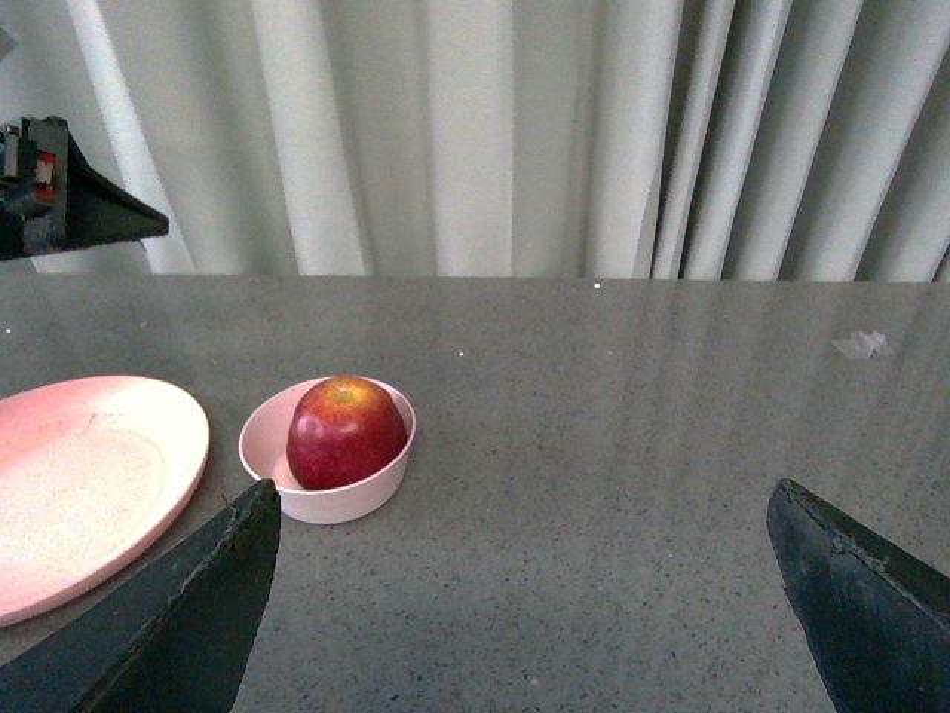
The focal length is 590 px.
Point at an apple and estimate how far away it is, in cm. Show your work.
Pixel: (348, 430)
Endpoints: (289, 456), (394, 404)
Span in pixels = sqrt((394 - 289)**2 + (456 - 404)**2) = 117 px
Real span ~ 7.7 cm
Distance = focal length * real span / span in pixels = 590 * 7.7 / 117 = 38.8 cm
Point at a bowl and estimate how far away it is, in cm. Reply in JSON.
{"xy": [261, 444], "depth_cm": 41.6}
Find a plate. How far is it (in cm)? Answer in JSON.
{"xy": [104, 453], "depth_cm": 45.1}
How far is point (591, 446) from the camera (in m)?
0.460
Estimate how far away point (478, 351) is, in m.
0.581
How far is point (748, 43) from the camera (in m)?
0.543
